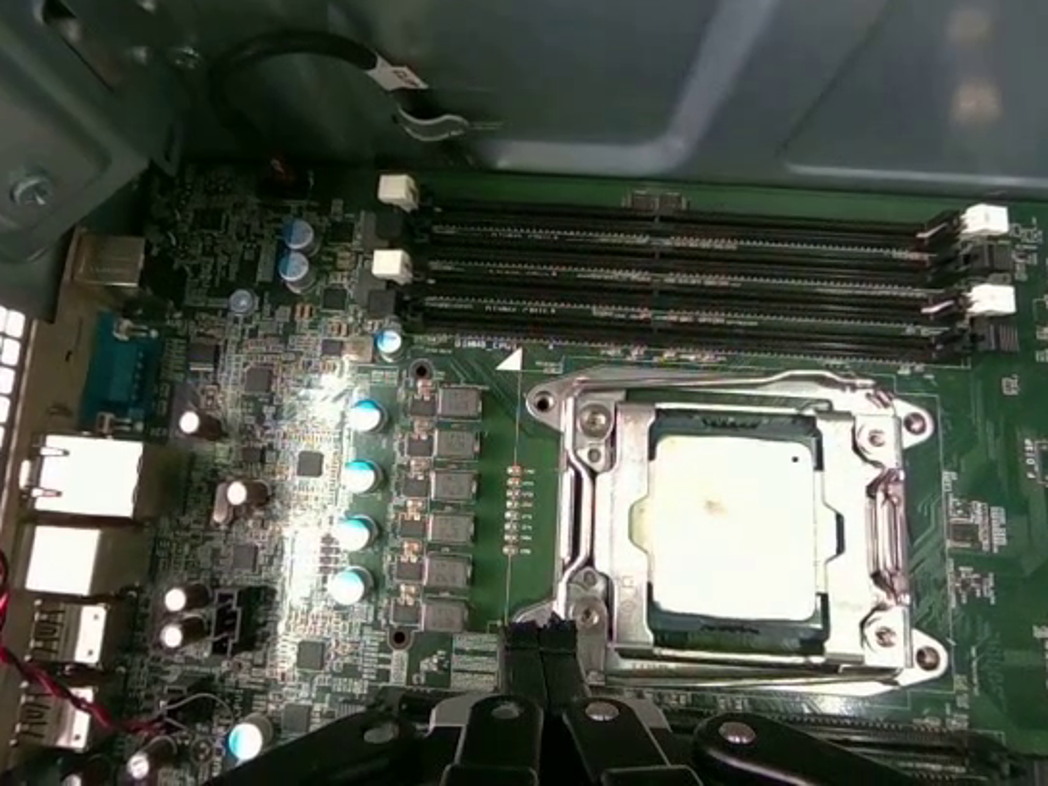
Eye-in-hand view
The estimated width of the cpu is 4.4 centimetres.
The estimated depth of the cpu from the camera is 18.2 centimetres.
